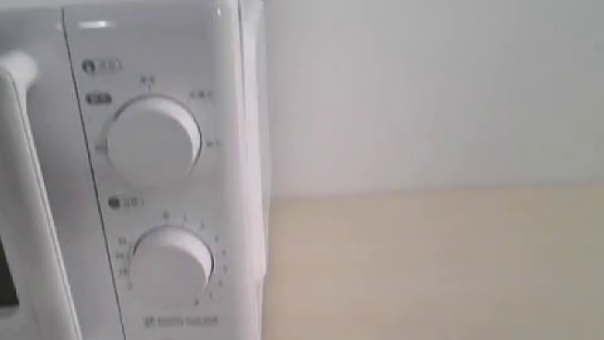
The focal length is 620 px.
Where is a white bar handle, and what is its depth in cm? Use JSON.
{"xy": [18, 194], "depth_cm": 30.2}
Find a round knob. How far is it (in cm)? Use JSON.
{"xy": [154, 135], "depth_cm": 30.2}
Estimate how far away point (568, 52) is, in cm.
58.5
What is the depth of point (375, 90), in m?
0.61
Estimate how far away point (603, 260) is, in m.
0.52
